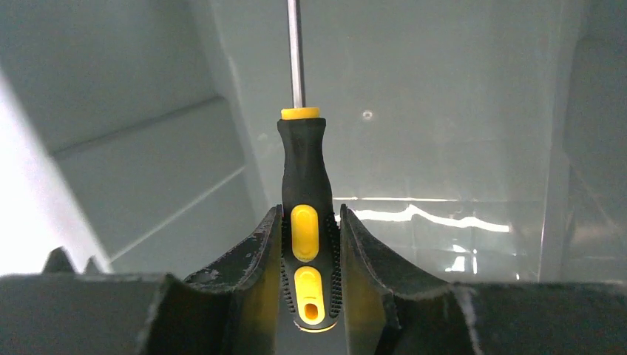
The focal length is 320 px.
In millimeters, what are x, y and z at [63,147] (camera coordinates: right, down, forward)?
(-142, -17, 177)

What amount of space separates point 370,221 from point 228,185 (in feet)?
0.451

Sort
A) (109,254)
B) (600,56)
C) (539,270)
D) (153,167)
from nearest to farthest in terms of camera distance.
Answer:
(600,56)
(109,254)
(153,167)
(539,270)

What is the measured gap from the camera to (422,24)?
0.215 metres

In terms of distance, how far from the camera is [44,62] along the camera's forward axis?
170mm

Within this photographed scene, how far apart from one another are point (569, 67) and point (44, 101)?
0.985ft

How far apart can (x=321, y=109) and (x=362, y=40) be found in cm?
6.4

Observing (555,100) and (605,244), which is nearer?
(605,244)

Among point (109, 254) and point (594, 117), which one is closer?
point (594, 117)

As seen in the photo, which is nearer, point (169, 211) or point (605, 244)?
point (605, 244)

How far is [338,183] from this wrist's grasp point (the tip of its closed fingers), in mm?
148

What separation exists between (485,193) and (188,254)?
0.241m

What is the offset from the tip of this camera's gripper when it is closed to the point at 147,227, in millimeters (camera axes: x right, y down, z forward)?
(-117, 18, 74)

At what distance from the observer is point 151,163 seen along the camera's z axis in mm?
227

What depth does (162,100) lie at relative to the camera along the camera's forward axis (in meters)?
0.234

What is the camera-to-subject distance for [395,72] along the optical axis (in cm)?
23.5

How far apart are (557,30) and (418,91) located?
8.6 centimetres

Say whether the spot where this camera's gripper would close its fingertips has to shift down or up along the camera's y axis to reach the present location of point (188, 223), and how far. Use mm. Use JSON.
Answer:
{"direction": "down", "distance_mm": 20}

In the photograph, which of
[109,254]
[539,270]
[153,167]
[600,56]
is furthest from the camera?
[539,270]

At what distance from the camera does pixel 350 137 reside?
271 millimetres

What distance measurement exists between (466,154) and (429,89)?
5.6 centimetres

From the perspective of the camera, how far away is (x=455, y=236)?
0.271m

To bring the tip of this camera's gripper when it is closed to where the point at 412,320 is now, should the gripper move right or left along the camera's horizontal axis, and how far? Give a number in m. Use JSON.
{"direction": "right", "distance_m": 0.016}

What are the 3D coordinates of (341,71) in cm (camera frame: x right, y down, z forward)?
(2.0, -8.3, 25.0)

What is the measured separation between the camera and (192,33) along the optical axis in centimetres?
25.7

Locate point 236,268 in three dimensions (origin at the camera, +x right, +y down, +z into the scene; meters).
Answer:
(-0.020, 0.023, 0.080)

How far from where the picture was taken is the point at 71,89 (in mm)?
181
